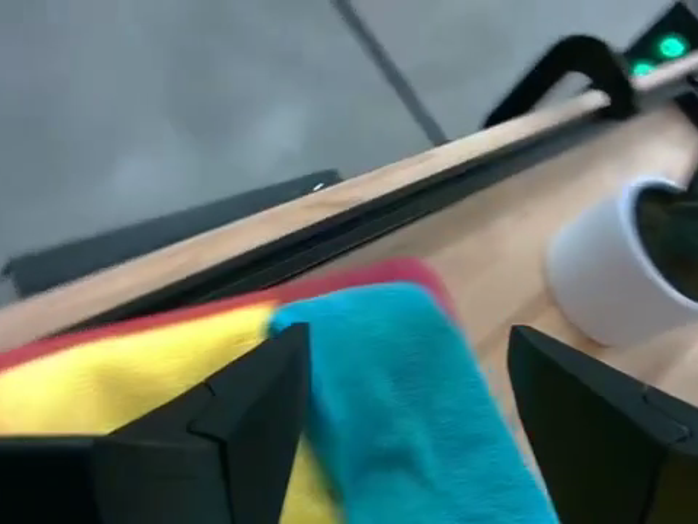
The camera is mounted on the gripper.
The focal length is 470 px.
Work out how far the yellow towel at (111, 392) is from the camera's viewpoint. 154 millimetres
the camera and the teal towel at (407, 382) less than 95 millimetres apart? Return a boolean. False
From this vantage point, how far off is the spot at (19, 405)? 145 millimetres
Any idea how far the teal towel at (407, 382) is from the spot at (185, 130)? 1150 millimetres
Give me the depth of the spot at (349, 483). 169 millimetres
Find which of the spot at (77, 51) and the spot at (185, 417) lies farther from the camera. The spot at (77, 51)
